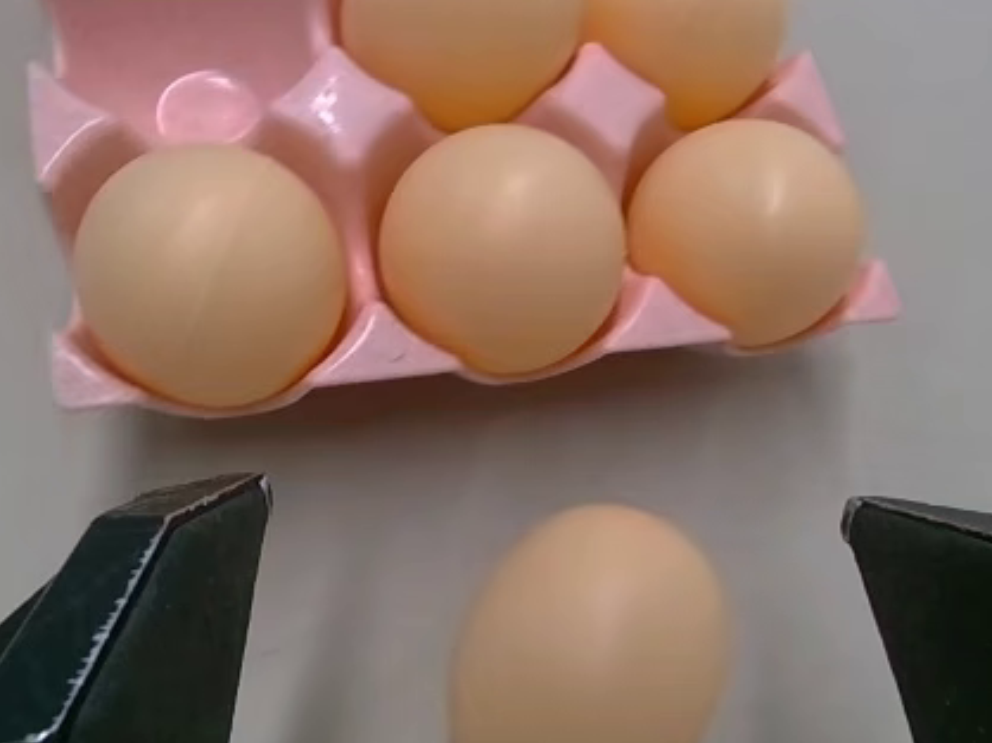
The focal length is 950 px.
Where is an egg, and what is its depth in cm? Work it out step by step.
Pixel: (210, 257)
Opposite edges: (74, 276), (345, 276)
Apparent size = 345 - 74 = 271 px
True size ≈ 3.8 cm
Depth = focal length · true size / apparent size = 950 · 3.8 / 271 = 13.3 cm
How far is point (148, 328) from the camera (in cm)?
12.7
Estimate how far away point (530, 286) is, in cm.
13.8
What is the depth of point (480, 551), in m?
0.15
